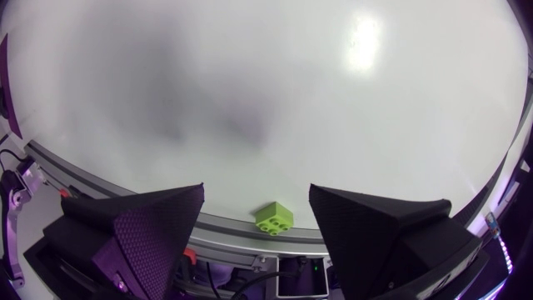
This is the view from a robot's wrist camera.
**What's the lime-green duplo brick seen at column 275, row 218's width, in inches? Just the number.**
1.7

